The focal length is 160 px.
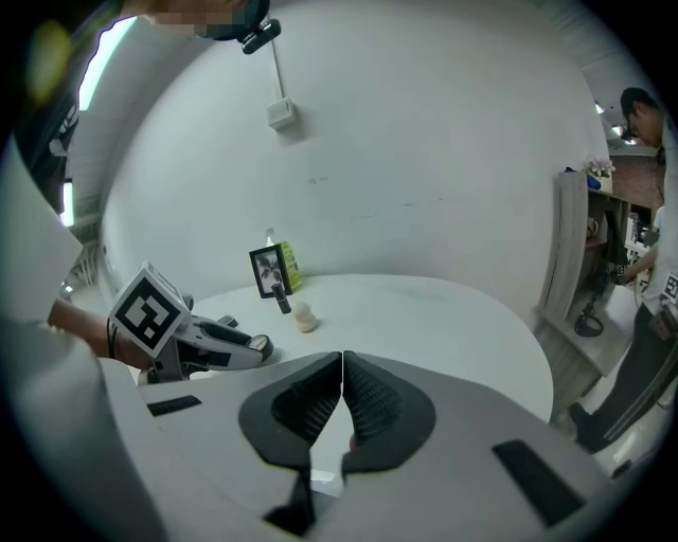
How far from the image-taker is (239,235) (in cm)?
58.8

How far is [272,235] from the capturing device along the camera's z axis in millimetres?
480

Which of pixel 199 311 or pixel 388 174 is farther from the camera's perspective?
pixel 199 311

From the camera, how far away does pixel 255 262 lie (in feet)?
1.517

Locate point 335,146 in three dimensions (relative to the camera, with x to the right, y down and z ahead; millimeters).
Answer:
(-25, -395, 431)

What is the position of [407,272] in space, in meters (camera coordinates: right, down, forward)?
(0.222, 0.004, 0.532)

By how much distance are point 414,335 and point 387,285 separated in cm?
18.1

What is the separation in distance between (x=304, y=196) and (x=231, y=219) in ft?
1.121

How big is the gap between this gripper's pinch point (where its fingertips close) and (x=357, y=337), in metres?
0.157

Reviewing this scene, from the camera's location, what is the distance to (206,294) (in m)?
0.748

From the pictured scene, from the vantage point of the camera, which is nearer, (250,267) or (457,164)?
(457,164)

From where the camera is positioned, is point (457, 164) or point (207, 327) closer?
point (207, 327)

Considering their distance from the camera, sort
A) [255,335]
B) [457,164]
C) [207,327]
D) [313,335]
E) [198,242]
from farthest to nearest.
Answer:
[198,242], [457,164], [255,335], [313,335], [207,327]

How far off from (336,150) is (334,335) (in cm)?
52.0

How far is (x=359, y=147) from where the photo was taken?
16.66 inches

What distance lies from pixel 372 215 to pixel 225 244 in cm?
63.2

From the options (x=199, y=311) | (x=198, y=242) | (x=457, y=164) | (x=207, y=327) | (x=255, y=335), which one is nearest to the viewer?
(x=207, y=327)

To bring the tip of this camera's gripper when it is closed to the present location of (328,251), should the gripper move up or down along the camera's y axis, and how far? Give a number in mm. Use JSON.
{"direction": "up", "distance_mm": 123}

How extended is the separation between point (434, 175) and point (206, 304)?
0.983m

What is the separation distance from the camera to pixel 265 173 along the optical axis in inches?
19.19

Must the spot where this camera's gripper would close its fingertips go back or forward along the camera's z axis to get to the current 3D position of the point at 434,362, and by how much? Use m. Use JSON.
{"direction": "forward", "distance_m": 0.064}

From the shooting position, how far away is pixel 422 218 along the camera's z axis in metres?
0.469

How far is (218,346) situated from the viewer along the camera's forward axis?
0.160 metres

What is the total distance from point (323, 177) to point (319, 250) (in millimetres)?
246

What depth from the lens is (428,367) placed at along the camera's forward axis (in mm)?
167

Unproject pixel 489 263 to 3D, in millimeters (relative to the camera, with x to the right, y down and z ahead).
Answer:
(544, -31, 472)

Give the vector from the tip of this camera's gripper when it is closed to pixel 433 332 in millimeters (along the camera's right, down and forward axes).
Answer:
(145, 40, 110)
